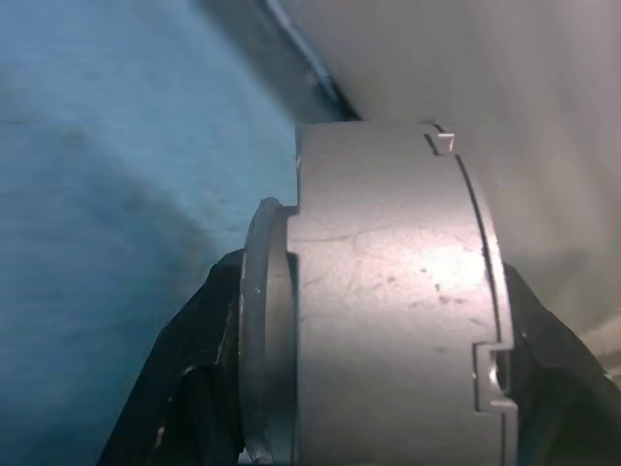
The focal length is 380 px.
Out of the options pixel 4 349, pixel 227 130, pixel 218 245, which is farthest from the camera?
pixel 227 130

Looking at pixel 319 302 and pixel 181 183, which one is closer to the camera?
pixel 319 302

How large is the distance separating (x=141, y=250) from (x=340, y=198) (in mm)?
94

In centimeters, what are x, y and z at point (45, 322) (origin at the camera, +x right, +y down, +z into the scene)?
(-6.6, 2.2, 9.4)

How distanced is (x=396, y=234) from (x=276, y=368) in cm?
3.1

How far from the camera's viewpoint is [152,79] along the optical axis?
20.6cm

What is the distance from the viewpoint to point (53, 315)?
0.319 ft

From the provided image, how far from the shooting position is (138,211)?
0.144 m

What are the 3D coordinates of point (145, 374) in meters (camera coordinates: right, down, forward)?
(-0.027, 0.023, 0.061)

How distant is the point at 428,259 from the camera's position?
64 mm

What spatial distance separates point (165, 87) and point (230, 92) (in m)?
0.090

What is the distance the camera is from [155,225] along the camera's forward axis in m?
0.148

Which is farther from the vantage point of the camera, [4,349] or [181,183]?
[181,183]

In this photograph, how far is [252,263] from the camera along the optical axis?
0.236 feet

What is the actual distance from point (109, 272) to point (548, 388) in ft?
0.384

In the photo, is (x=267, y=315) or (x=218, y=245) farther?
(x=218, y=245)

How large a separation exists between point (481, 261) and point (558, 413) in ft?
0.088

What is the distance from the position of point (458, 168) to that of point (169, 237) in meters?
0.116

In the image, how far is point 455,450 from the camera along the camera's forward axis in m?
0.058

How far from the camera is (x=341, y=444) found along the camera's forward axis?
57 millimetres

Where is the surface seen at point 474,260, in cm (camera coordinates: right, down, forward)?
(2.7, 0.4, 6.4)

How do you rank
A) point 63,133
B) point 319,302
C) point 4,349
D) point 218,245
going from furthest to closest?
point 218,245 → point 63,133 → point 4,349 → point 319,302

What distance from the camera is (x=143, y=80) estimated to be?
19.6cm
